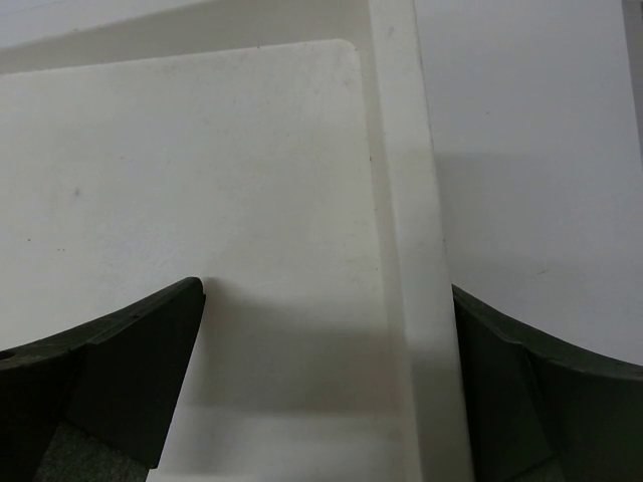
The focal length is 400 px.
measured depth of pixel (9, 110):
0.164 m
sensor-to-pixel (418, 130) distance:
0.126 m
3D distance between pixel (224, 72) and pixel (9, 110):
0.092 m
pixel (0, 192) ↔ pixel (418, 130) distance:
0.167 m
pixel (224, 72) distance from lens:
0.167 m
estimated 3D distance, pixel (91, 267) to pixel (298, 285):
0.083 m
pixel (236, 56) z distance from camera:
0.168 m
